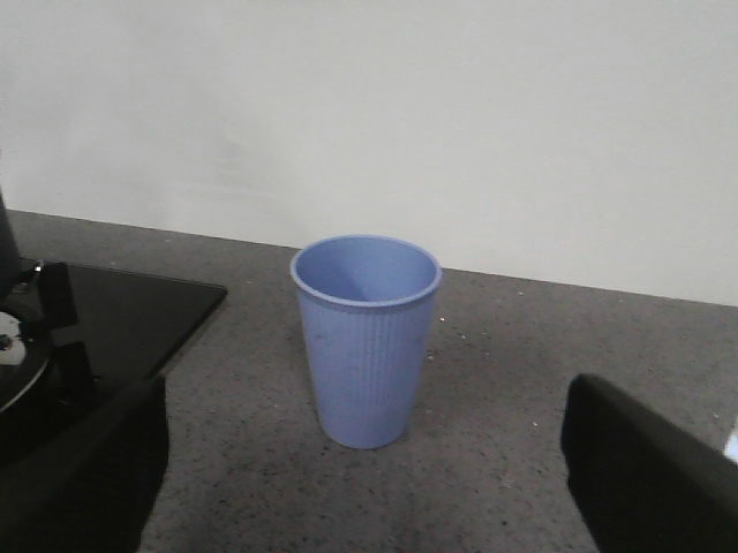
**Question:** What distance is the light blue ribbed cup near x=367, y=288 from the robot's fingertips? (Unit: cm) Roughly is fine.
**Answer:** 24 centimeters

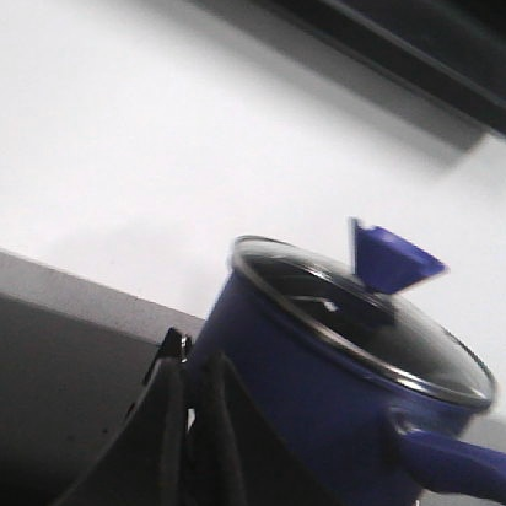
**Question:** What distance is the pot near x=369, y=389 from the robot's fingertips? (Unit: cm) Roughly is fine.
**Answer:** 20 centimeters

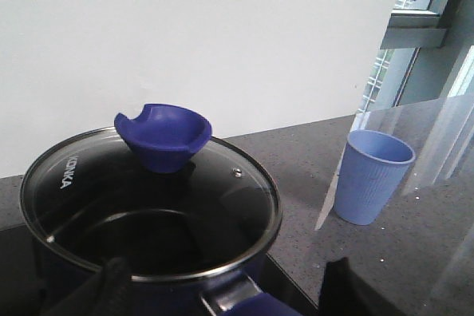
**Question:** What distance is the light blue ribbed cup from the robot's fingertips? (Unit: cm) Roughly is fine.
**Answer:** 40 centimeters

